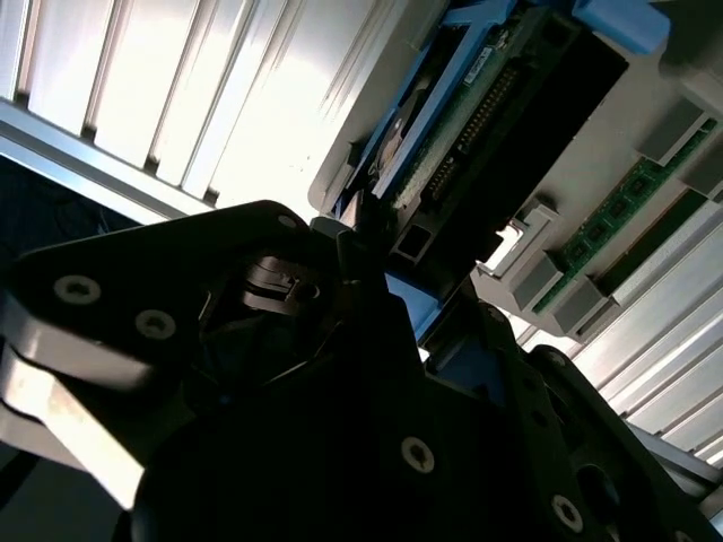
What depth does the camera see pixel x=559, y=22 at?
(A) 69 mm (B) 49 mm (C) 137 mm (D) 97 mm
(D)
Estimate the distance from the camera to pixel x=339, y=117.
(A) 136 mm (B) 38 mm (C) 257 mm (D) 72 mm
(C)
So how far away from us is pixel x=49, y=89 in this picture?
(A) 256 mm (B) 454 mm
(A)
Give the depth of the disk near x=486, y=125 relative to the camera.
(A) 51 mm (B) 24 mm (C) 108 mm (D) 11 mm
(C)
